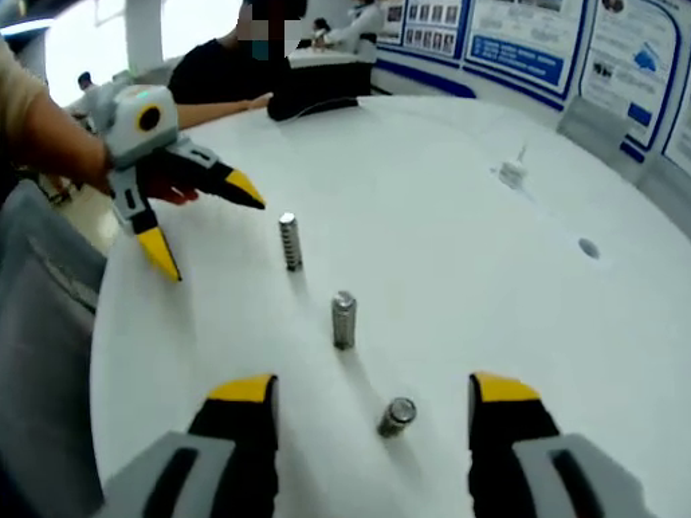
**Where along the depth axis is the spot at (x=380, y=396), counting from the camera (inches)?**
7.1 inches

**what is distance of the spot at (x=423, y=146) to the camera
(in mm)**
467 millimeters

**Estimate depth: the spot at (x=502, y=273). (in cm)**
25.9 centimeters

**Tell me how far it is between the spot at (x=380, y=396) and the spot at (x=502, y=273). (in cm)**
17.8 centimeters

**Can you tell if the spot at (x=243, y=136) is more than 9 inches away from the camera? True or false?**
True

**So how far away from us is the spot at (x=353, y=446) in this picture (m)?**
0.154 meters

